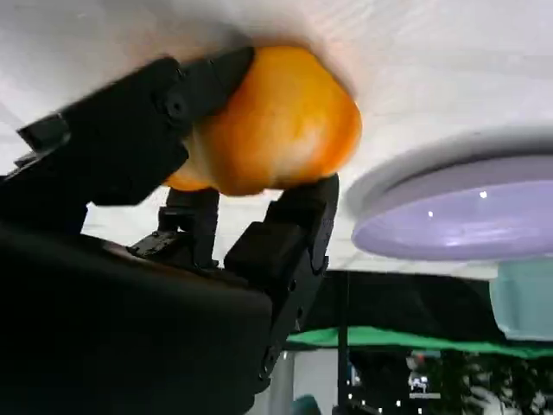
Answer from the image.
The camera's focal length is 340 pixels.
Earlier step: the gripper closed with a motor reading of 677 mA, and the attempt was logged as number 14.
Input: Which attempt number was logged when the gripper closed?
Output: The attempt was logged as number 14.
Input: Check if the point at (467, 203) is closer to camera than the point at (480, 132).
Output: no
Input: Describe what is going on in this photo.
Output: A black robotic gripper is holding a rounded, shiny orange object above a pale surface. A light purple dish sits to the right, with part of a pale teal item below it. Past the edge of the surface there is a dark area with a green strip and some small lights.
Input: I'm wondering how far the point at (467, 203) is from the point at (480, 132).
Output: roughly 10.9 cm
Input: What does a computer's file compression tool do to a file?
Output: Makes it take up less storage
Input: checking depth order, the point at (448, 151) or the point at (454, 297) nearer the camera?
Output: the point at (448, 151)
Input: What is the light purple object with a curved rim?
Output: A shallow dish or bowl
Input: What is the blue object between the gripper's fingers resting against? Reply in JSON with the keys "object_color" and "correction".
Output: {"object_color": "orange", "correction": "The object between the gripper's fingers is orange, not blue."}
